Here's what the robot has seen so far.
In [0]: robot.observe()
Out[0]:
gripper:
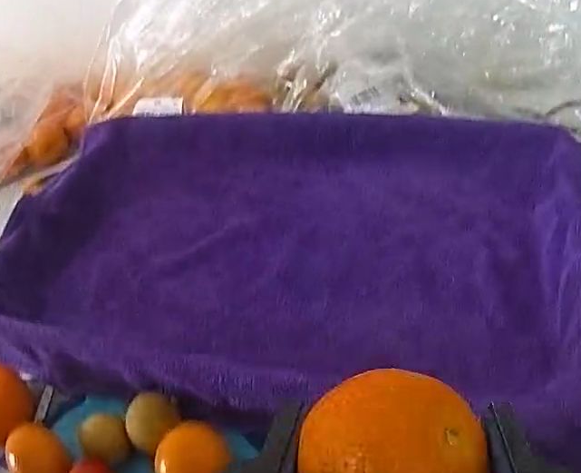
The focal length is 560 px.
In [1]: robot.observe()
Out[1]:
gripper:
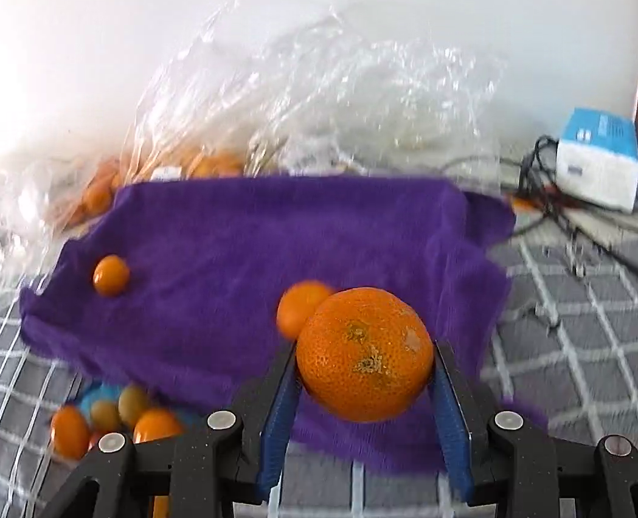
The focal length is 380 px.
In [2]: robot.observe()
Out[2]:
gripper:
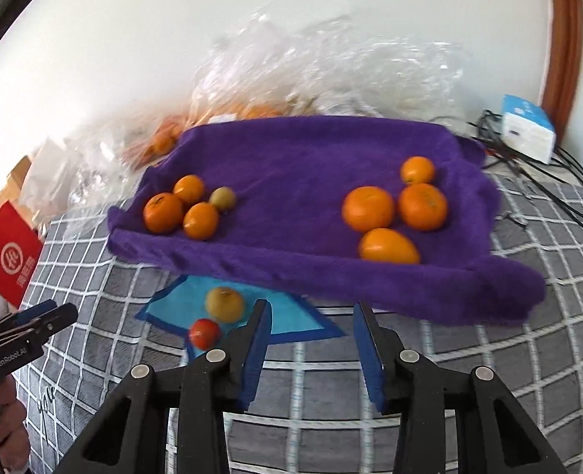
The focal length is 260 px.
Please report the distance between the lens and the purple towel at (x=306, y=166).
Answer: 0.277 meters from the camera.
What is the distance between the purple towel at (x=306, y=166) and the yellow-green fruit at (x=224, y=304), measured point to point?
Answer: Approximately 0.176 meters.
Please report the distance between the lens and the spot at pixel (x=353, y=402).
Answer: It's about 0.128 meters away.
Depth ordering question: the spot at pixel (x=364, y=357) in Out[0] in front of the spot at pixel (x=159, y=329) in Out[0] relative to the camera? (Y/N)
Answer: Y
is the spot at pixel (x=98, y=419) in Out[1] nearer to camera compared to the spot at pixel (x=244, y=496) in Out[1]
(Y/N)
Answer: N
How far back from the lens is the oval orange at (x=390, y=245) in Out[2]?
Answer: Depth: 0.162 meters.
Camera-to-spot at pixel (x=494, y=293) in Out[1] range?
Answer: I'd estimate 0.203 meters.
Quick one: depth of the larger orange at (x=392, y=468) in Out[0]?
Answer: That's 0.087 meters.
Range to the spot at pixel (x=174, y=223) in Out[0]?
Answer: Estimated at 0.361 meters.
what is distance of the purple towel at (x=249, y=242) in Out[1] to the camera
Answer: 0.322 meters.
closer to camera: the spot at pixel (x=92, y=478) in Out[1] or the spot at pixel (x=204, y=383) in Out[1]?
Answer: Going with the spot at pixel (x=92, y=478) in Out[1].
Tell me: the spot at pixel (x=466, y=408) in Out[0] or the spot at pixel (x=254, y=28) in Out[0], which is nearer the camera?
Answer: It looks like the spot at pixel (x=466, y=408) in Out[0] is nearer.
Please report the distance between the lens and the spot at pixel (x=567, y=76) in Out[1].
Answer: I'd estimate 0.358 meters.
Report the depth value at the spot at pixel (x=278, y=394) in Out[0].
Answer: Roughly 0.214 meters from the viewpoint.
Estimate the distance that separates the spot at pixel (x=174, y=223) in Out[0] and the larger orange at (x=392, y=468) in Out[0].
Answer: They're about 0.294 meters apart.
